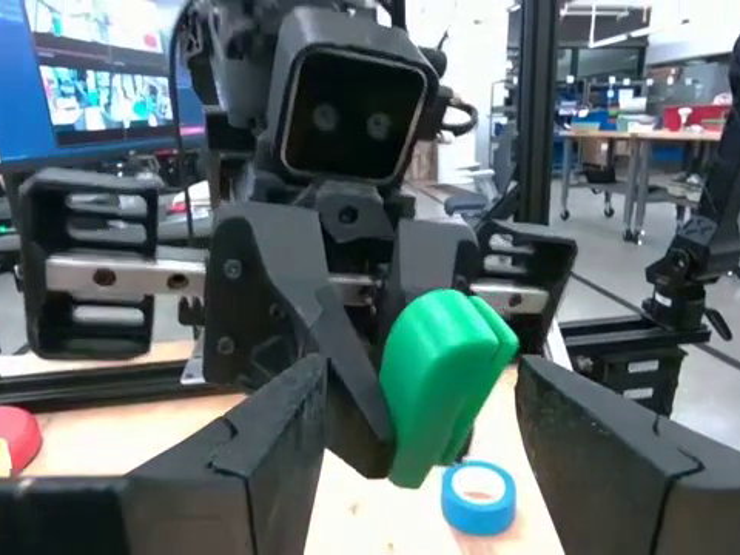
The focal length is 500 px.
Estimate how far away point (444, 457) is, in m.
0.101
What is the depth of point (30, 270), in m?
0.141
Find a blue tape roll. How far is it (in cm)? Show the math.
Pixel: (480, 484)
Edges: (441, 498), (515, 498)
Apparent size = 515 - 441 = 74 px
True size: about 5.8 cm
Depth = focal length * true size / apparent size = 500 * 5.8 / 74 = 39.2 cm
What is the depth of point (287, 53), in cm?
15.9
